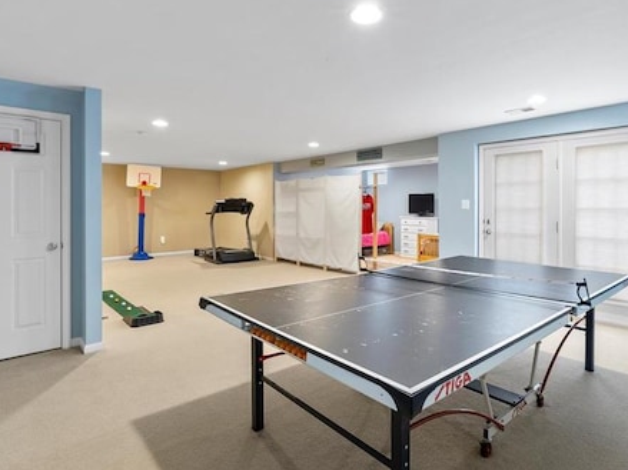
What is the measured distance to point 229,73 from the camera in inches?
120

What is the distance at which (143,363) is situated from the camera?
11.2ft

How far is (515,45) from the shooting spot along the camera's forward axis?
2.31 metres

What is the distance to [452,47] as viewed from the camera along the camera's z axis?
7.85 ft

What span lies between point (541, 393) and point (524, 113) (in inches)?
118

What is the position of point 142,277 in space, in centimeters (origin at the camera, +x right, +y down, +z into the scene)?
(-298, 72, 728)

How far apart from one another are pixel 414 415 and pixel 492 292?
149 centimetres

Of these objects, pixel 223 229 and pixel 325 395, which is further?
pixel 223 229

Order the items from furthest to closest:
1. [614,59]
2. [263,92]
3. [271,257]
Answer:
[271,257] → [263,92] → [614,59]

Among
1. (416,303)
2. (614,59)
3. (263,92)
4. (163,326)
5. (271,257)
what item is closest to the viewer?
(416,303)

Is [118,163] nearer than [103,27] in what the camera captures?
No

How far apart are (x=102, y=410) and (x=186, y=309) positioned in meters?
2.44

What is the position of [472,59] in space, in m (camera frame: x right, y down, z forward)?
(1.13, -1.25, 2.57)

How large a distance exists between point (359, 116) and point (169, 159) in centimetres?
552

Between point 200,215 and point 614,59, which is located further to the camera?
point 200,215

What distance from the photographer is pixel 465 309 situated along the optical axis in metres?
1.93

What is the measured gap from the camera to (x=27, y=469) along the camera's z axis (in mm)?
2136

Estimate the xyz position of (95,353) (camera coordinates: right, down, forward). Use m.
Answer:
(-1.87, 1.01, 3.68)

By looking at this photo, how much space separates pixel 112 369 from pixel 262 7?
115 inches

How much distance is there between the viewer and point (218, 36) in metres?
2.38

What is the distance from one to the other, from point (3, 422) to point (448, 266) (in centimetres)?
320

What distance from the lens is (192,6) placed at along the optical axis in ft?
6.61

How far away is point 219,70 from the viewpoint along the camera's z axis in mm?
3002
